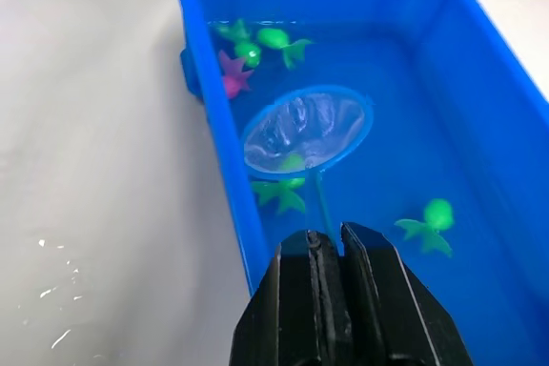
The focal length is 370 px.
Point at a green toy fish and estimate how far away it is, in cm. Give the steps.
Position in the image: (235, 32)
Opposite edges: (230, 26), (254, 66)
Span in the image = √((254 - 230)² + (66 - 26)²) = 47 px
Actual span ≈ 3.2 cm
Distance from the camera = focal length × actual span / span in the image = 370 × 3.2 / 47 = 25.2 cm
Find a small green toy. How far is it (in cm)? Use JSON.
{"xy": [437, 212], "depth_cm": 22.5}
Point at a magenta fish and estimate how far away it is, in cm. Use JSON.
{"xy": [233, 78], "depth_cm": 23.7}
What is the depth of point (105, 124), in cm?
23.4
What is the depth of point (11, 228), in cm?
19.5
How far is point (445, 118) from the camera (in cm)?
27.2
